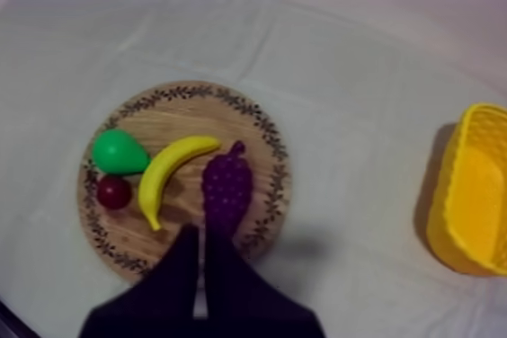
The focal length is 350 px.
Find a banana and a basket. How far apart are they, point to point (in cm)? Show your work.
Banana: at (187, 148), depth ≈ 46.2 cm
Basket: at (467, 212), depth ≈ 41.0 cm
Difference in the image plane ≈ 41.5 cm
Depth difference = 46.2 − 41.0 = 5.2 cm
Total distance = √(difference in the image plane² + depth difference²) = √(41.5² + 5.2²) = 41.8 cm
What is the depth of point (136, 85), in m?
0.550
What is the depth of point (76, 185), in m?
0.502
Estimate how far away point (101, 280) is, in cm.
44.8
